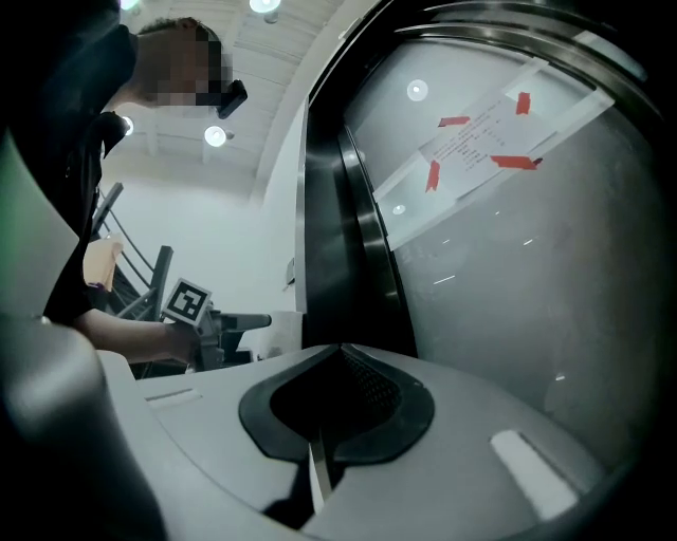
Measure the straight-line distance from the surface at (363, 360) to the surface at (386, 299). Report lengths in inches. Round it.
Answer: Roughly 14 in
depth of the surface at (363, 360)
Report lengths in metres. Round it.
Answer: Roughly 0.08 m
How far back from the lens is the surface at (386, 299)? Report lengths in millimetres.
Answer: Roughly 429 mm
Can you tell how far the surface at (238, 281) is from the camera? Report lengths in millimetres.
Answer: Roughly 3107 mm
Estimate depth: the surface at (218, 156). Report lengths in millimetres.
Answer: Roughly 3633 mm
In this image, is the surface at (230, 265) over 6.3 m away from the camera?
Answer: No
